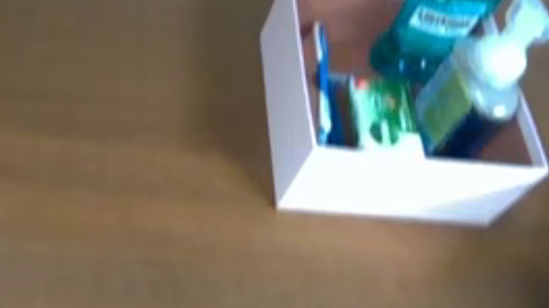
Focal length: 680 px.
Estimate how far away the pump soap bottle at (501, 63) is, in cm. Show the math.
True size ≈ 14.9 cm
Edge pixels: (426, 147), (547, 13)
Apparent size = √((547 − 426)² + (147 − 13)²) = 181 px
Distance = focal length × true size / apparent size = 680 × 14.9 / 181 = 56.0 cm
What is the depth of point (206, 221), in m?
0.528
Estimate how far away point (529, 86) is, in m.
0.707
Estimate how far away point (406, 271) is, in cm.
54.1
